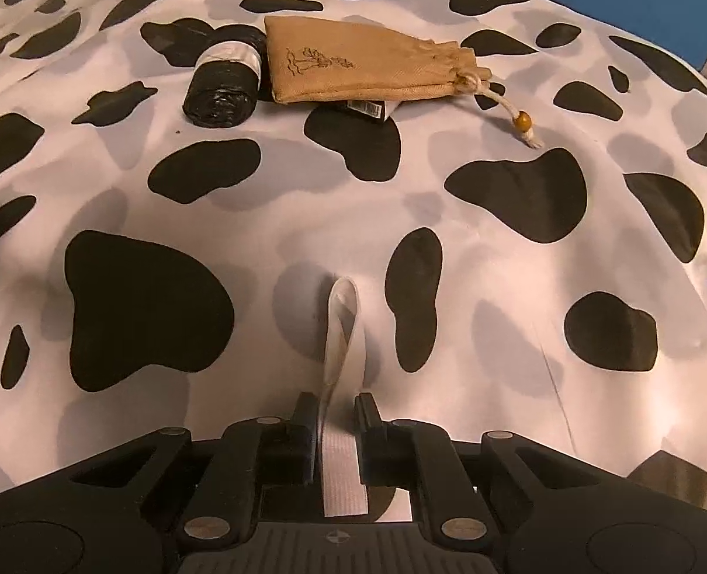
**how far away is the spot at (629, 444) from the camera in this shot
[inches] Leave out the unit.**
5.9

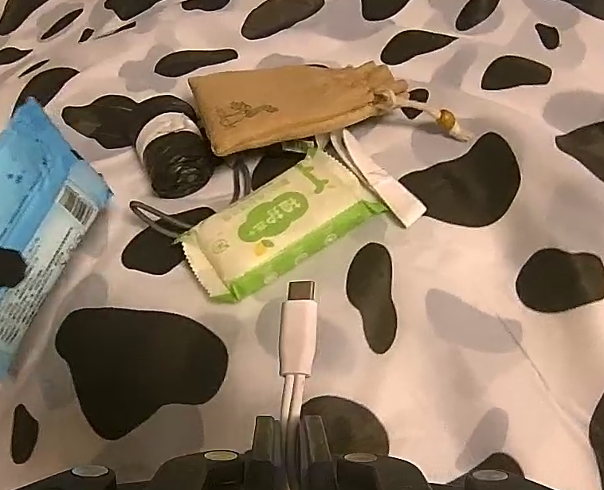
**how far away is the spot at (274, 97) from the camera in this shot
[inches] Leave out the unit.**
14.5

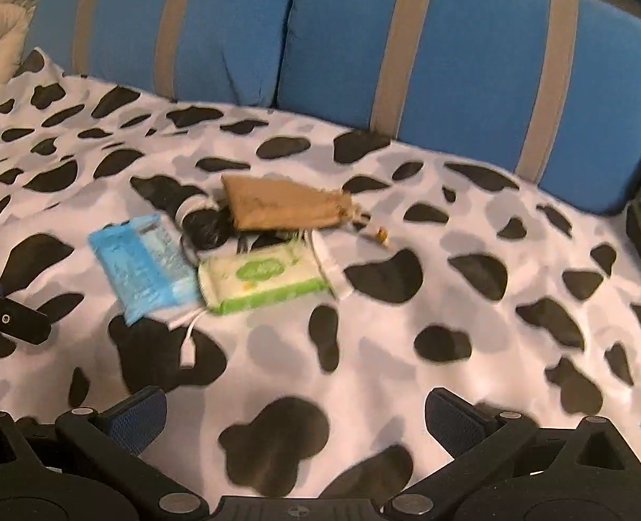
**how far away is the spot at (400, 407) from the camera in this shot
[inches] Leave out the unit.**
10.4

